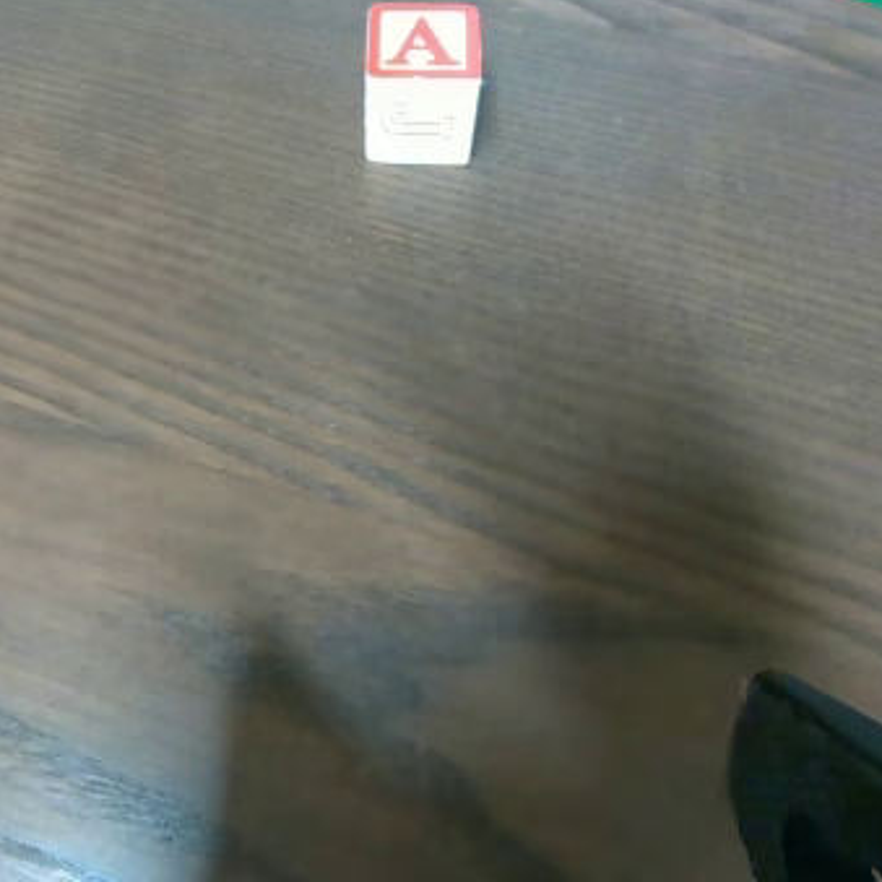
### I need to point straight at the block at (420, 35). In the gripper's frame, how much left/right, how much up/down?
2.3 centimetres right; 6.4 centimetres up

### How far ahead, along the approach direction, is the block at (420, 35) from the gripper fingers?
~17.3 centimetres

